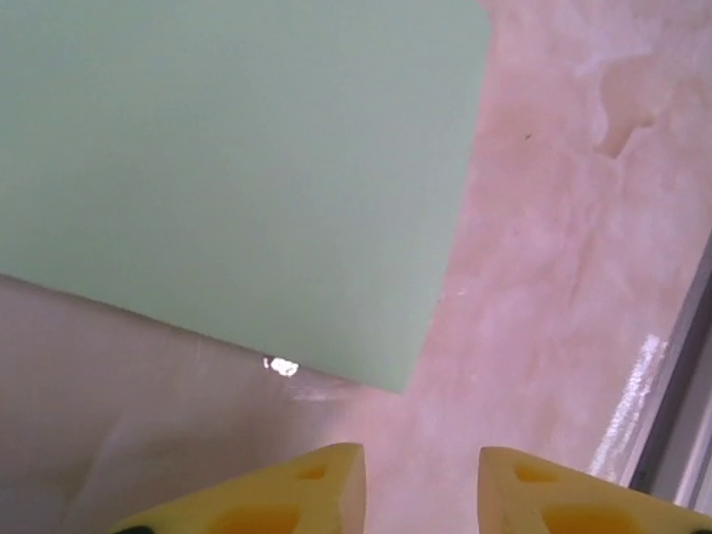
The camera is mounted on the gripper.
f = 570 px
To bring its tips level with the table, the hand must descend 28 mm.
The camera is 101 mm above the table.
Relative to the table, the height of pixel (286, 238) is 0 mm.
